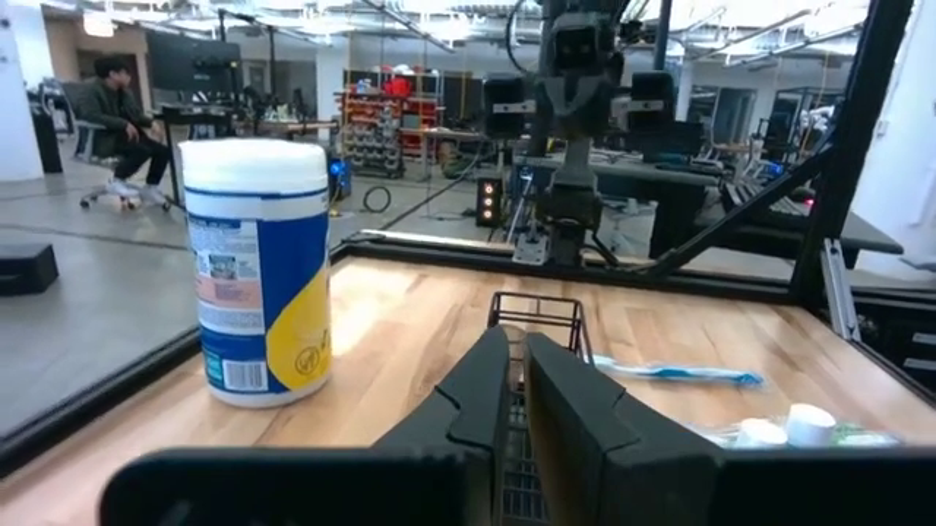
Figure out the distance from the fingertips to the white cap seen at (228, 165). Answer in mm. Return JSON.
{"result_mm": 310}
